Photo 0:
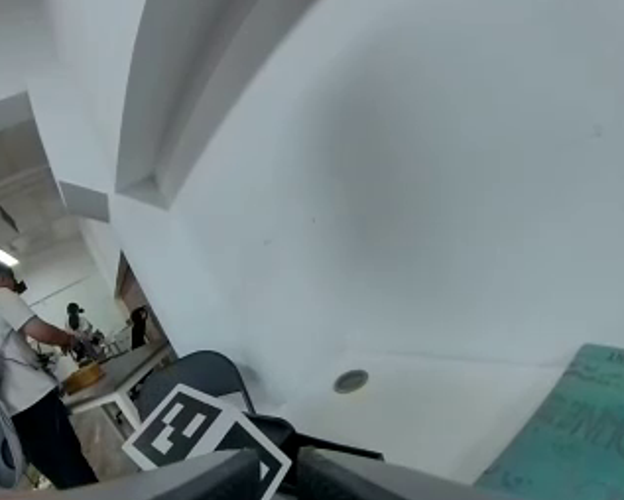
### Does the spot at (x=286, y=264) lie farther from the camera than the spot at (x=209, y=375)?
nope

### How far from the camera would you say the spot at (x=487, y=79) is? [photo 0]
28.8 cm

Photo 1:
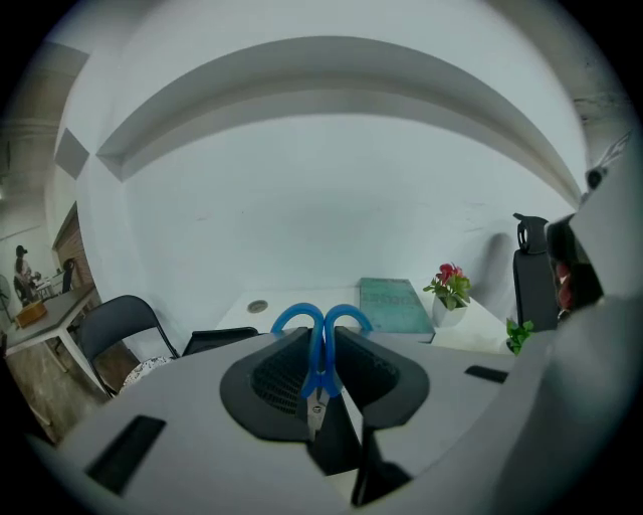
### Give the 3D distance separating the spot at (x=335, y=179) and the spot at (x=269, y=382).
46.7 cm

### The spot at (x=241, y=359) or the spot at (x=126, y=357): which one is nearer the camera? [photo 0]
the spot at (x=241, y=359)

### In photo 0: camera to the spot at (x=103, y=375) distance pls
148.8 cm

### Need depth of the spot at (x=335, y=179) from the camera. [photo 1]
42.0 cm

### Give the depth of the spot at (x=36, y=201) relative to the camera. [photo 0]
286.1 cm

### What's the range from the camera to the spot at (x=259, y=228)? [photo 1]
46.5 cm

